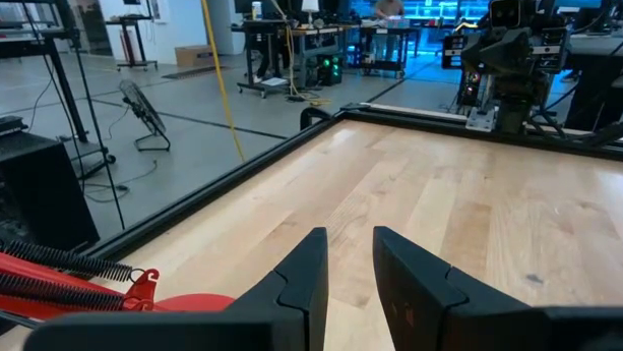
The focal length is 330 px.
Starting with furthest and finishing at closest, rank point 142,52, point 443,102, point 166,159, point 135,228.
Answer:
point 142,52 → point 443,102 → point 166,159 → point 135,228

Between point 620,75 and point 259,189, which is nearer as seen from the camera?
point 259,189

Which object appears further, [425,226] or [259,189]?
[259,189]

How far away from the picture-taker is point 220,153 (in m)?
2.78

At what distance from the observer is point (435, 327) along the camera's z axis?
2.40 inches

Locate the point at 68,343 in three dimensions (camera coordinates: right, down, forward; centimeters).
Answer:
(-2.7, 1.8, 3.6)

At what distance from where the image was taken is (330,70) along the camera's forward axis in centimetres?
496.0

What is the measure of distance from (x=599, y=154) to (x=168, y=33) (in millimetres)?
6213

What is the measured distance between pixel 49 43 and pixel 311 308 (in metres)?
2.79

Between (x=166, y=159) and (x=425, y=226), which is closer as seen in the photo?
(x=425, y=226)

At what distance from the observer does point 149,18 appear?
517.3 cm

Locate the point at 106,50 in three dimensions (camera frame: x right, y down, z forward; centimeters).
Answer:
(-337.9, -205.8, 545.2)

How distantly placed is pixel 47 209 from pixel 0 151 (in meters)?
0.29

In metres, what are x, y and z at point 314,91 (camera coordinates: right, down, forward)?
(0.044, -1.210, 4.738)

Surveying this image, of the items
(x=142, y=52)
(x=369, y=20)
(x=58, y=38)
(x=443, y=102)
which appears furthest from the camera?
(x=142, y=52)

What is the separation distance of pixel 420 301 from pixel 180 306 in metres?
0.25

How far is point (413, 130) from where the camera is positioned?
733mm

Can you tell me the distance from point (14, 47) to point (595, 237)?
2724mm

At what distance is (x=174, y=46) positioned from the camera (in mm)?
5647

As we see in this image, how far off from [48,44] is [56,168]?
1154 mm

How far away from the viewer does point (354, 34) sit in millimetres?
5121

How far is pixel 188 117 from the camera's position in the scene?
359.8 cm

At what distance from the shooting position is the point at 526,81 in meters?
0.60
